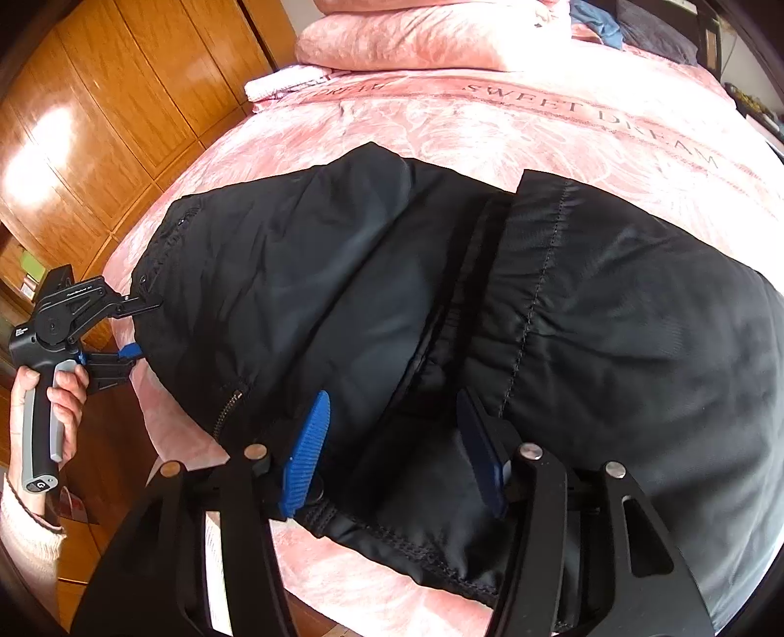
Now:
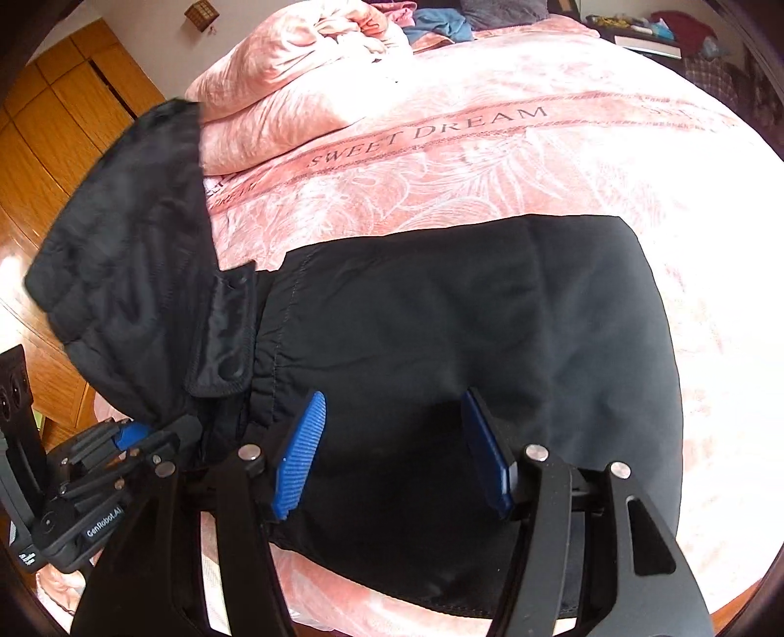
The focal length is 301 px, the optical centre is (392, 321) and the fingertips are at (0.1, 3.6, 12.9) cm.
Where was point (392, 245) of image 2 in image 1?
[672, 232]
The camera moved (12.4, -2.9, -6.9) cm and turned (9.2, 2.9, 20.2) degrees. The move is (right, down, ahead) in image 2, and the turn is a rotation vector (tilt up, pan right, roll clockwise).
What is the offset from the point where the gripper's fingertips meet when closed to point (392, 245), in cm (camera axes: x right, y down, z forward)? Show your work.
In image 1: (672, 232)
Lens distortion: too large to triangulate
Depth by eye ≈ 18.3 cm
Right of the camera = (x - centre x) · depth / focal length = (392 - 392) · 18.3 / 301 = 0.0 cm
Down from the camera = (y - centre y) · depth / focal length = (245 - 321) · 18.3 / 301 = -4.6 cm
From the fingertips = (right, down, depth) - fingertips = (0.0, -4.6, 18.3) - (0.1, 3.6, 12.9) = (-0.1, -8.2, 5.4) cm
Would closing now pinch that exact spot? no
